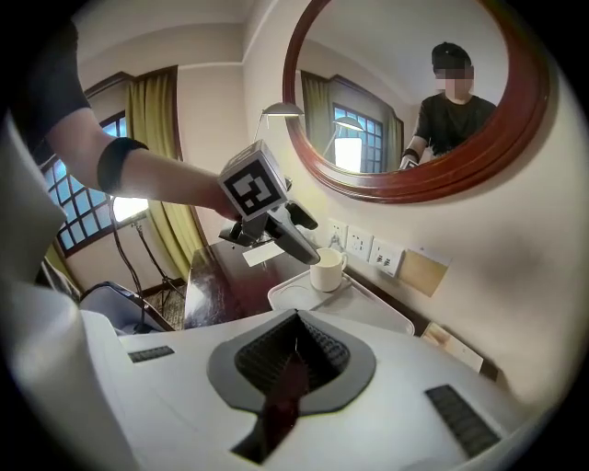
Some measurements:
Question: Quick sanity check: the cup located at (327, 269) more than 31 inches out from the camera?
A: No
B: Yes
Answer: A

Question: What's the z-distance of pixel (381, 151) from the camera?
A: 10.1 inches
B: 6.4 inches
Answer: A

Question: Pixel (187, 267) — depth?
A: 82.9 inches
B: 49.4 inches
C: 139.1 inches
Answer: B

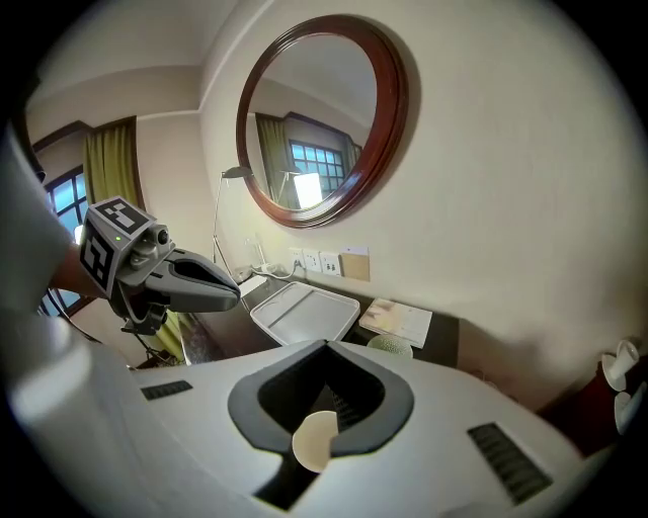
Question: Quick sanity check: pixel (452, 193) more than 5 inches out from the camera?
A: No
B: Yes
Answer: B

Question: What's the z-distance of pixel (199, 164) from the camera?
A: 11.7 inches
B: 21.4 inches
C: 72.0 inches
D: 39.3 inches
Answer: D

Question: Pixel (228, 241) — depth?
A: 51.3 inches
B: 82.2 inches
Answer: A

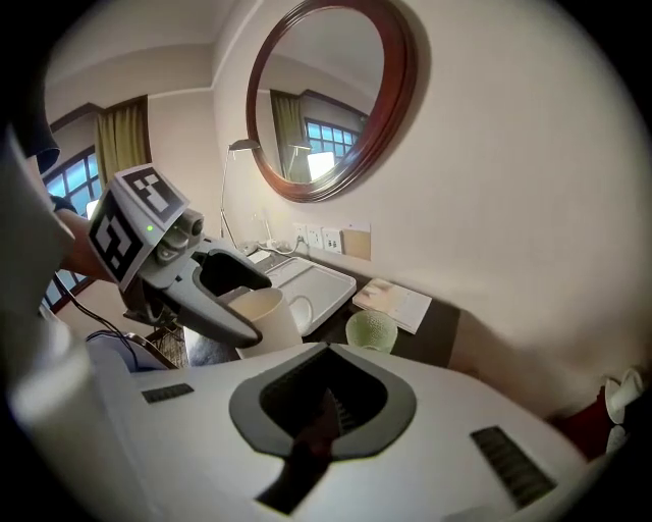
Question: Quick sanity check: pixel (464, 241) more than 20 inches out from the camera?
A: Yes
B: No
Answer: B

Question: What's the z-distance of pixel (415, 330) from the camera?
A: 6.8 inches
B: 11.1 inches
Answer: B

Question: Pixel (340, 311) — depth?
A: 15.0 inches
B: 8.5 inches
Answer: A

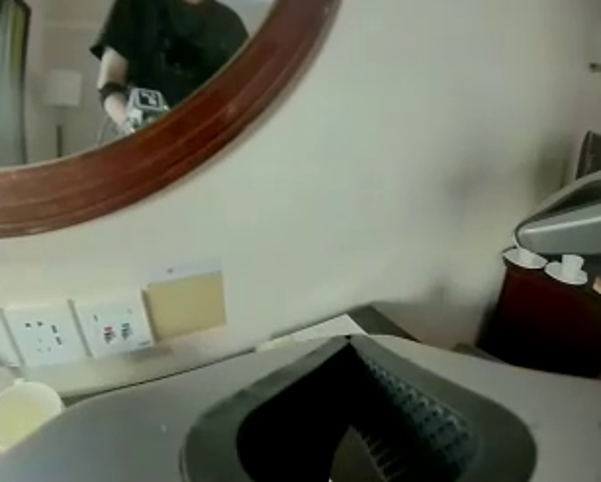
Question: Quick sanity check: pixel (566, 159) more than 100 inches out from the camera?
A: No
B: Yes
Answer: A

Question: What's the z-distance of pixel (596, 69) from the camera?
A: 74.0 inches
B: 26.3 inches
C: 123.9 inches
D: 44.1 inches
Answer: D

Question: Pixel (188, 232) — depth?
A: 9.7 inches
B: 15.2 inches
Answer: B

